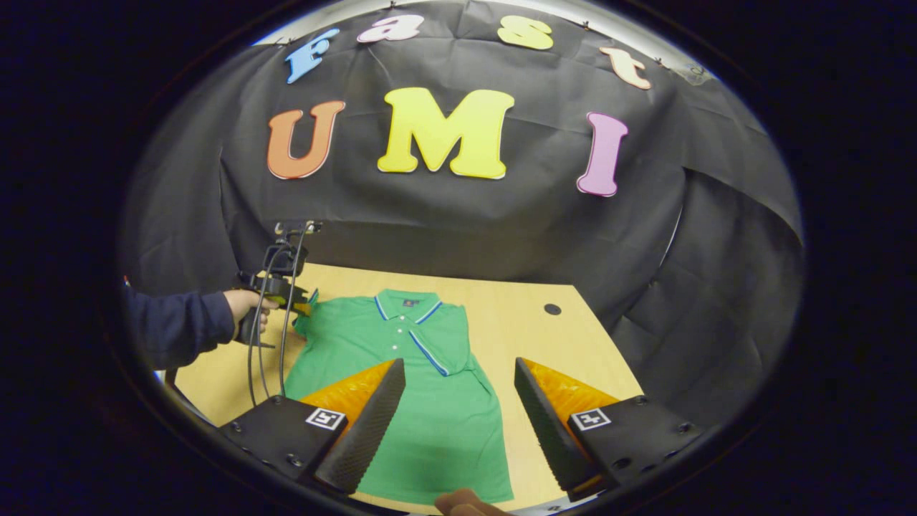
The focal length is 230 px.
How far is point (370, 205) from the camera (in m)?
0.622
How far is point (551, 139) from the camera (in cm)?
52.8
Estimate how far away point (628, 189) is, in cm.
56.4
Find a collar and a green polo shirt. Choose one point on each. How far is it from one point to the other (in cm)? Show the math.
Collar: pixel (392, 307), depth ~ 56.6 cm
Green polo shirt: pixel (345, 348), depth ~ 40.5 cm
Gap in the image plane ~ 9.8 cm
Depth gap = 56.6 - 40.5 = 16.1 cm
Distance = sqrt(gap in the image plane**2 + depth gap**2) = sqrt(9.8**2 + 16.1**2) = 18.8 cm
